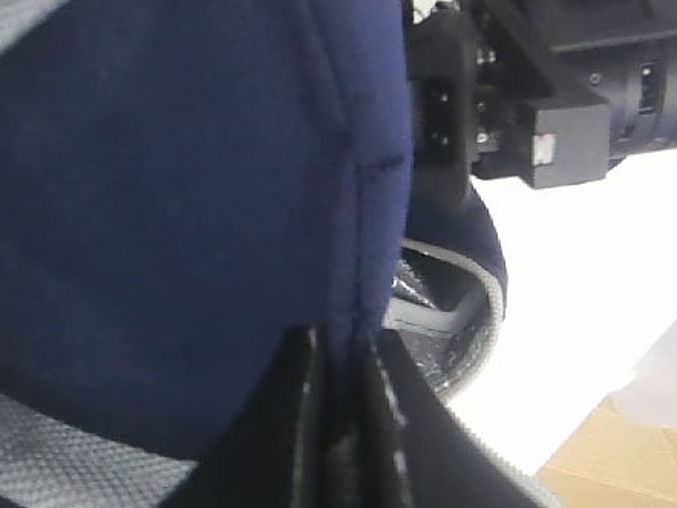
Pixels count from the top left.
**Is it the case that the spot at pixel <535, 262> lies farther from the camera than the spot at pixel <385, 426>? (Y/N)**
Y.

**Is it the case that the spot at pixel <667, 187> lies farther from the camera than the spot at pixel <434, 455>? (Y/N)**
Y.

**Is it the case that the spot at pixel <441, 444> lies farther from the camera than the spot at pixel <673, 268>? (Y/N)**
N.

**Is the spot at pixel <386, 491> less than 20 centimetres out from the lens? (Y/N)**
Y.

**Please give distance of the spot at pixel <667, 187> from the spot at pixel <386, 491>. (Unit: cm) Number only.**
47.9

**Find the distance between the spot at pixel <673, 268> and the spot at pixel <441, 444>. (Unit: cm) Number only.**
46.7

